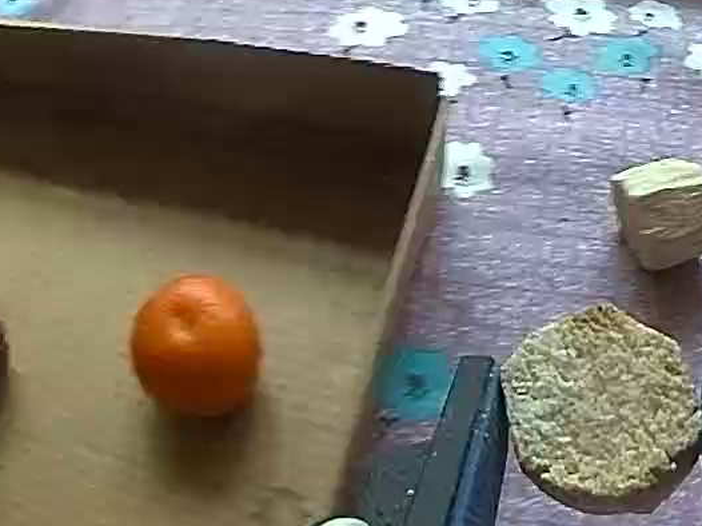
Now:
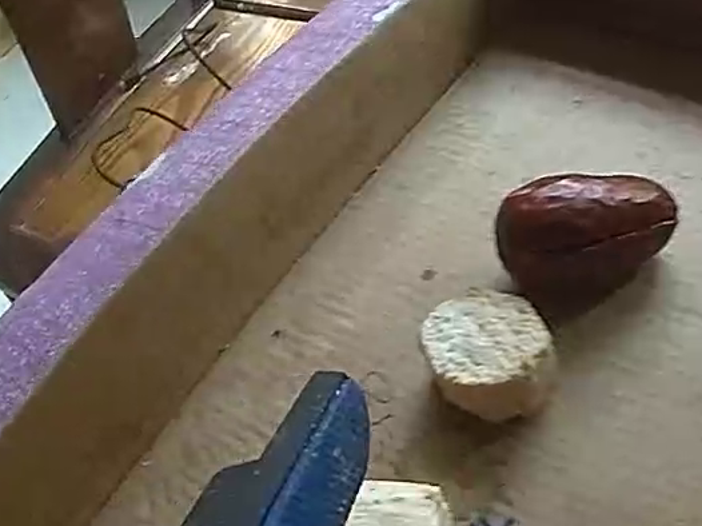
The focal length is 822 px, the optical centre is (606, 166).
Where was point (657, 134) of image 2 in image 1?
[49, 237]
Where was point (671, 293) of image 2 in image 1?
[14, 416]
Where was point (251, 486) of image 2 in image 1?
on the gripper
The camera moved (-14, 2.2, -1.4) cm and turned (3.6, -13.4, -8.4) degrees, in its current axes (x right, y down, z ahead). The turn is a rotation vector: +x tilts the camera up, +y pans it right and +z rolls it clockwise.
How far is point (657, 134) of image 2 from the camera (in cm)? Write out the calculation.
Same point in image 1: (49, 237)
Lens distortion: too large to triangulate
Estimated depth ≈ 26.1 cm
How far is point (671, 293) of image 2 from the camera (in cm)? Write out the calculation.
Same point in image 1: (14, 416)
Lens distortion: too large to triangulate
Estimated depth ≈ 21.5 cm
